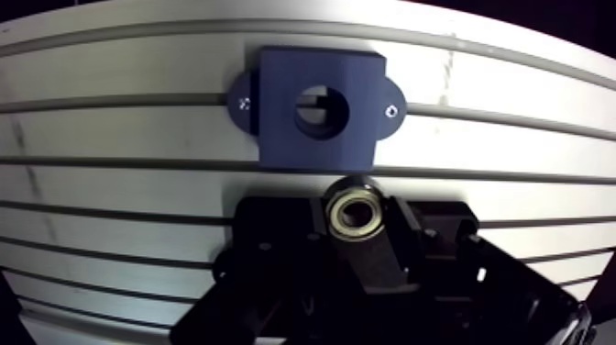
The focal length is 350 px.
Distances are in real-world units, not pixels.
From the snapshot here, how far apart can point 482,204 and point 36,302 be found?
0.52 metres

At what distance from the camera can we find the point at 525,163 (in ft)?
0.84

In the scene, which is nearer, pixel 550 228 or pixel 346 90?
pixel 346 90

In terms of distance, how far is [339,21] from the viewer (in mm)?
208

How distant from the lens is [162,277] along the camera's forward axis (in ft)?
1.01

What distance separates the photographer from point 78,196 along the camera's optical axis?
267 mm

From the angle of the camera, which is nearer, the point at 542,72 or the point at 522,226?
the point at 542,72

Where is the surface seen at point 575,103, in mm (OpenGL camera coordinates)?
(244, 63, -229)

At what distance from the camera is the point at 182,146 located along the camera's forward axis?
247 mm

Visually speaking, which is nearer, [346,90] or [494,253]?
[494,253]

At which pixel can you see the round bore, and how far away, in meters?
(322, 111), 0.237 meters

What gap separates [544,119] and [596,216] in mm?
167

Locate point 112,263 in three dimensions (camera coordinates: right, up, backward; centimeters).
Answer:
(-17.8, -8.6, -30.3)

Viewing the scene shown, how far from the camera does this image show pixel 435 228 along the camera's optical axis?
265 millimetres

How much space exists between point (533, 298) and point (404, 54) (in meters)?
0.17

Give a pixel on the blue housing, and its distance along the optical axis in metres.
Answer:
[275,115], 0.212 metres

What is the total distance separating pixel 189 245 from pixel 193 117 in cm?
11.6

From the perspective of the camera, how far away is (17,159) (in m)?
0.25

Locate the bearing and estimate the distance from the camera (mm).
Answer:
(355, 211), 179 mm

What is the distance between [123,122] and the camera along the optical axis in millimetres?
237
